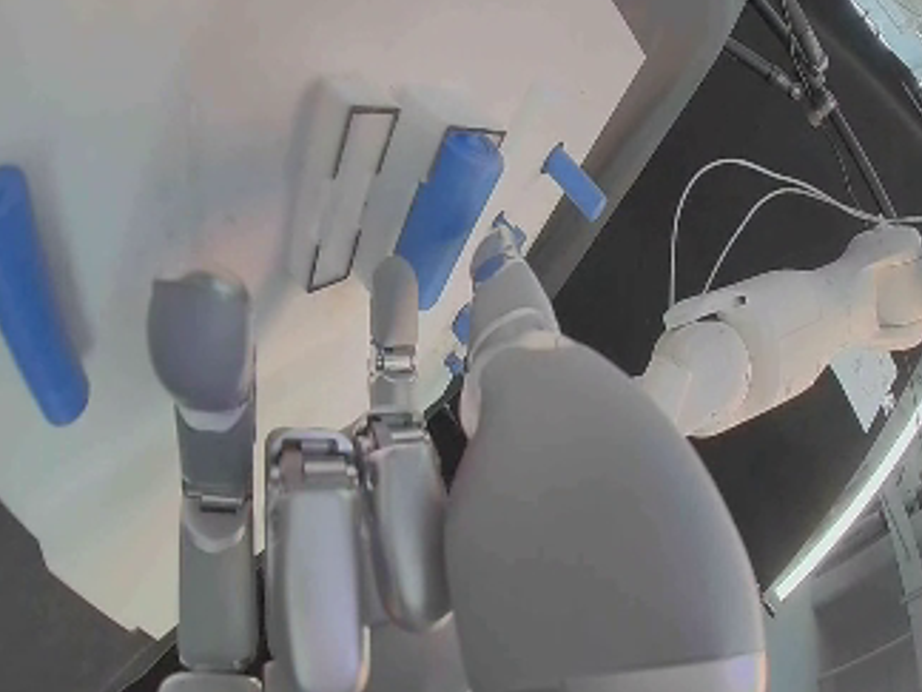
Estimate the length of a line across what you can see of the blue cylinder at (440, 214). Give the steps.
Real size ≈ 2.2 cm
Opposite edges: (412, 200), (471, 230)
Size in pixels = √((471 - 412)² + (230 - 200)²) = 66 px
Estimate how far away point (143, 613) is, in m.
0.191
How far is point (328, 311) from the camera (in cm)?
16.2
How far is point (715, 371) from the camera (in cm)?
29.3
